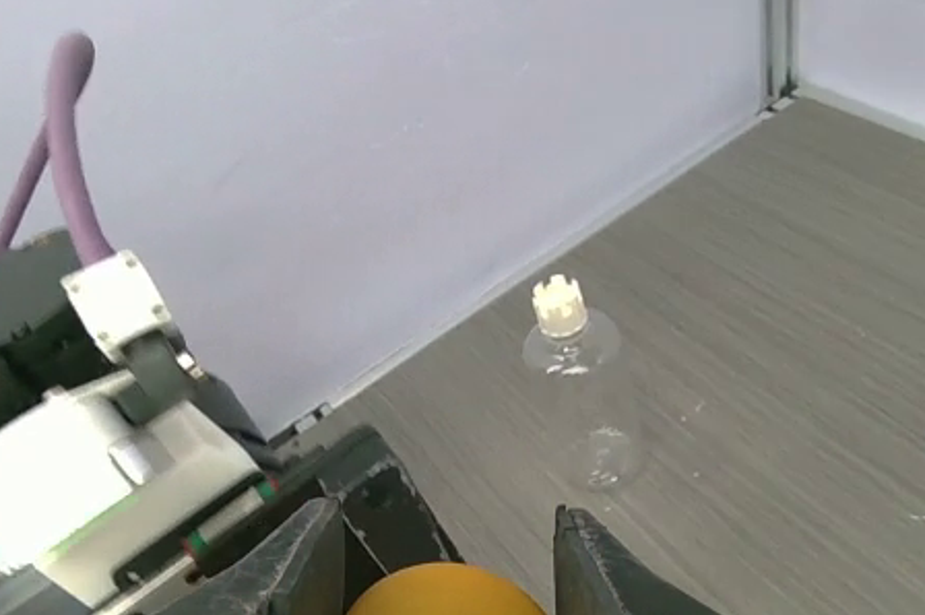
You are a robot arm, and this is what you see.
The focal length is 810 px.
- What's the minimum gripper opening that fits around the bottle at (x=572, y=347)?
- 62 mm
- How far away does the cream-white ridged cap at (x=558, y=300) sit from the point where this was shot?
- 513 mm
